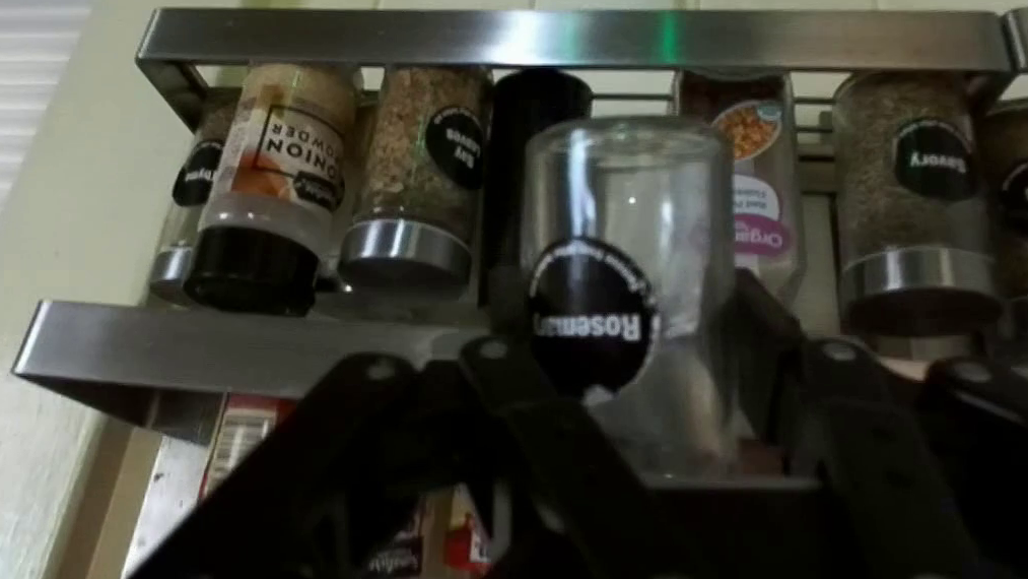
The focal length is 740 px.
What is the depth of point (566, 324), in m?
0.14
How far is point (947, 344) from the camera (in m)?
0.26
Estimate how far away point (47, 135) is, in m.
0.35
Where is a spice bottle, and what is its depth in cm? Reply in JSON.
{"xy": [918, 292], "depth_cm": 22.2}
